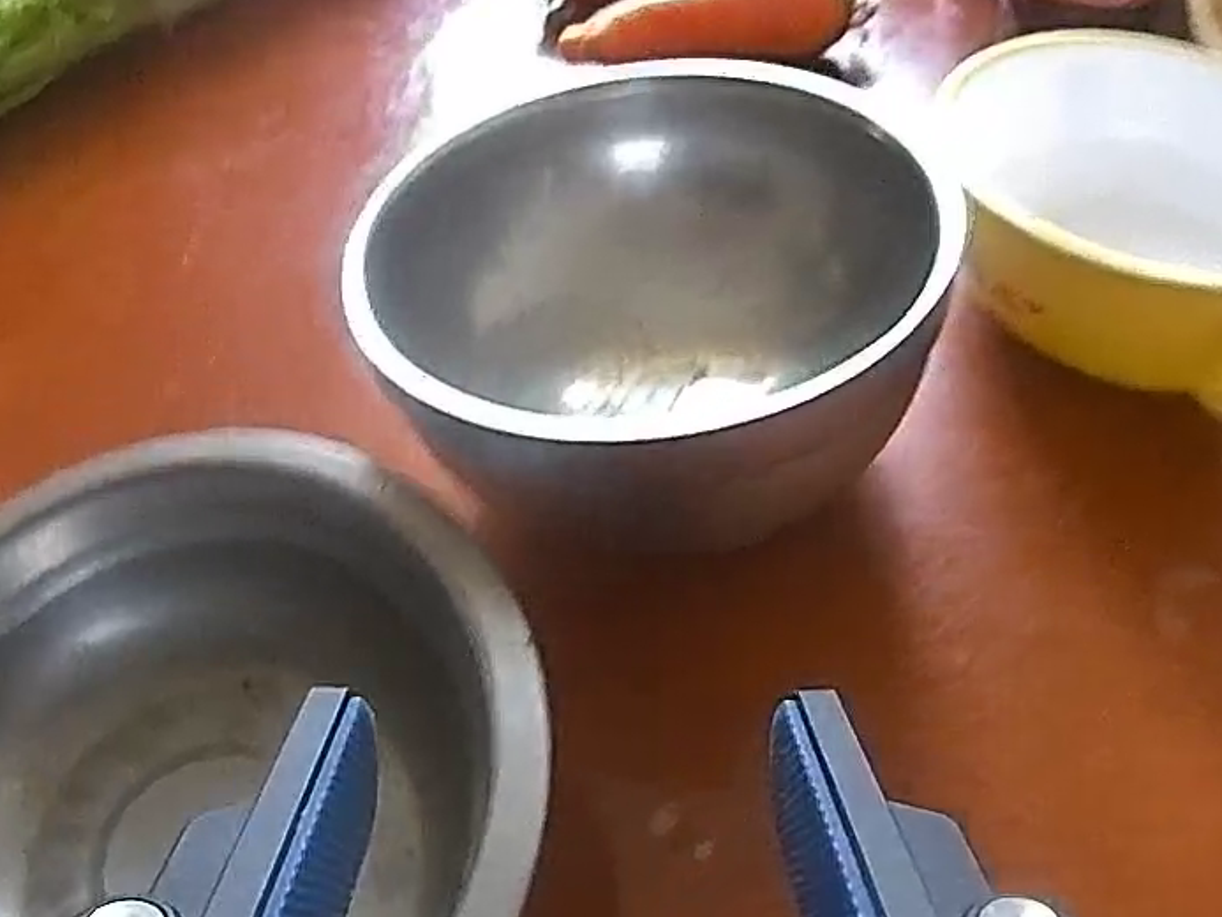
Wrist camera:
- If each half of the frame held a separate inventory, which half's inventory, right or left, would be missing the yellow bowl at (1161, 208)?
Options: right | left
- left
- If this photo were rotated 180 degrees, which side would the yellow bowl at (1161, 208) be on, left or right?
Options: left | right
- left
